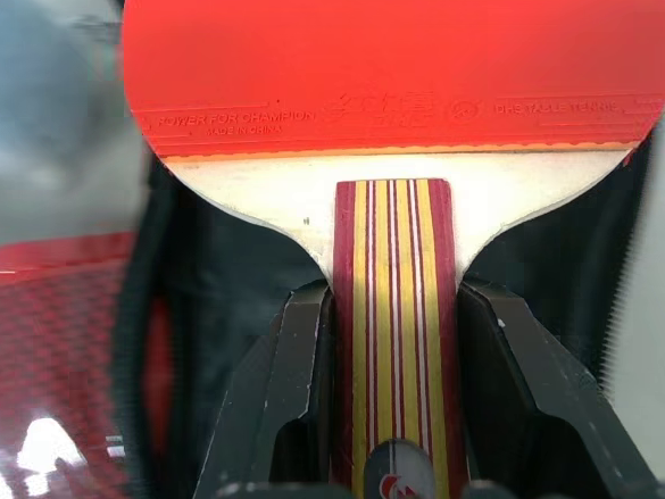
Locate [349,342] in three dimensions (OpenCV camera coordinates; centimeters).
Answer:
(0.3, 1.7, 8.2)

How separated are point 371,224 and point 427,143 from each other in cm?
2.4

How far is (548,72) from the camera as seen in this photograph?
99 millimetres

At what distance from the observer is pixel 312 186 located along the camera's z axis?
100 millimetres

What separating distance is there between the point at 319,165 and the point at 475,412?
0.196 ft

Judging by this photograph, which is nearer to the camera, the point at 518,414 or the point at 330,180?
the point at 518,414

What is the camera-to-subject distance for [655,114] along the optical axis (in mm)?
98

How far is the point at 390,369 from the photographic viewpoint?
79mm

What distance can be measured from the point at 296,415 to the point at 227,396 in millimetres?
10

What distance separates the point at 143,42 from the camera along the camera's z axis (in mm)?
101

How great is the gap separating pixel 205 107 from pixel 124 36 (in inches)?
0.96

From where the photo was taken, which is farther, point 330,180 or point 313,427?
point 330,180

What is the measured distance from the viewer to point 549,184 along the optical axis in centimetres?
9.3

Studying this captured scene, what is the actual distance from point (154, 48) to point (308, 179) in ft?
0.155

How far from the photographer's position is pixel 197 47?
0.338 ft

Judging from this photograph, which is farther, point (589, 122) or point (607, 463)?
point (589, 122)

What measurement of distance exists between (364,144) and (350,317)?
0.040 m

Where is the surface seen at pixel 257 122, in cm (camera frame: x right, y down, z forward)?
(-1.7, -2.9, 10.3)

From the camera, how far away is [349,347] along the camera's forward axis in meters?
0.081

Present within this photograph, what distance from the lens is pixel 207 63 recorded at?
0.103 meters

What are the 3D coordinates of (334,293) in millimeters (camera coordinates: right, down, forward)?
(1, 9, 88)
